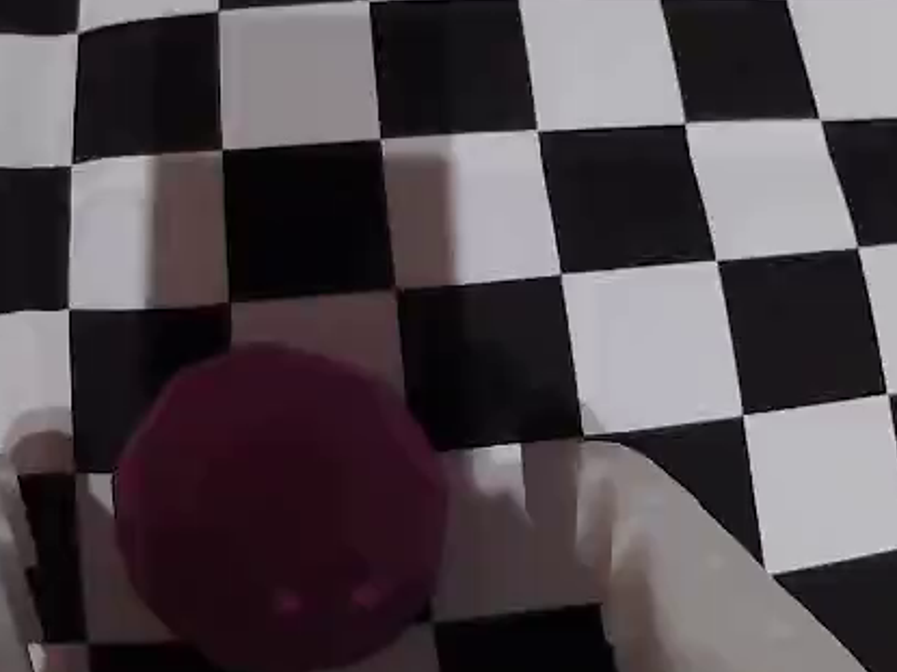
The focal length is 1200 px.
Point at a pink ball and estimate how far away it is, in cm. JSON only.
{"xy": [279, 513], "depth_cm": 10.7}
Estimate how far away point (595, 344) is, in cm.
14.4
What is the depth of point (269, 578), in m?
0.107
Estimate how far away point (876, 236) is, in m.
0.152
